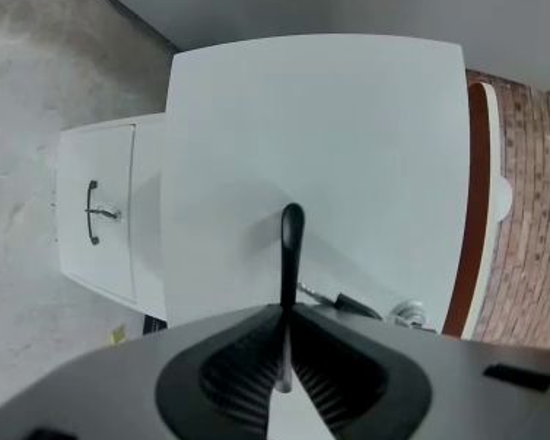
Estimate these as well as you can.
**what depth is pixel (161, 83) at
Use cm.**
61.1

**Tell me how far into the scene pixel (97, 217) sits, measured from the camera. Use cm.**
33.9

**Depth reading at pixel (350, 21), in cm?**
42.2

